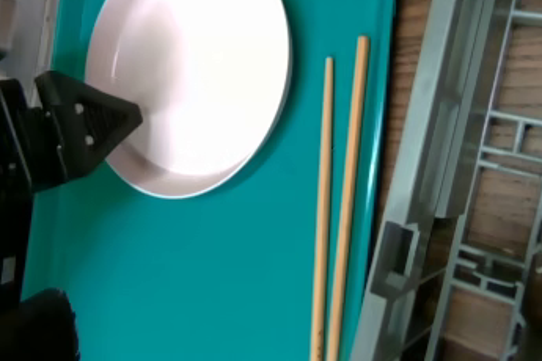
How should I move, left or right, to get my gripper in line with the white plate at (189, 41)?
left

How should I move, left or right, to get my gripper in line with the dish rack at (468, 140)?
right

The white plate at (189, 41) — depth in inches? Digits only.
14.6

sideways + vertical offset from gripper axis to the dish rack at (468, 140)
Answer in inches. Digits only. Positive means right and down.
2.8, 1.3

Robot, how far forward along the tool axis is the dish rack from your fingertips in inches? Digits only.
5.8

